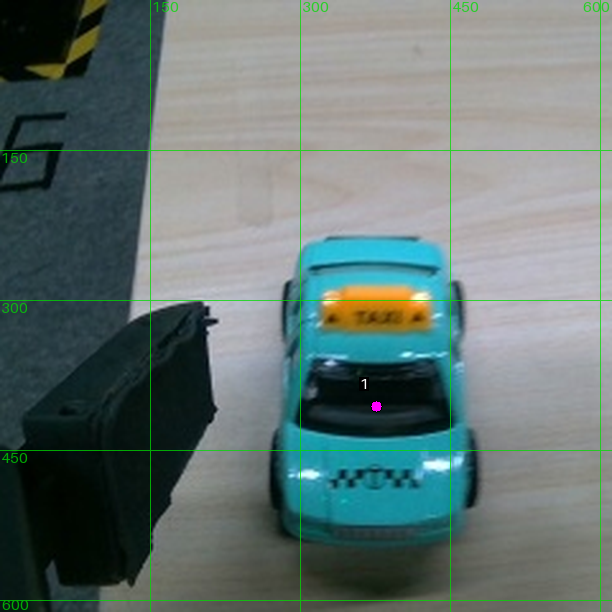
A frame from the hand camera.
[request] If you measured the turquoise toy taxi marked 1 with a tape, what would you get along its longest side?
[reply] 2.4 in
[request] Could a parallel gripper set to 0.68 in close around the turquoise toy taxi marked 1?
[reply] Nope
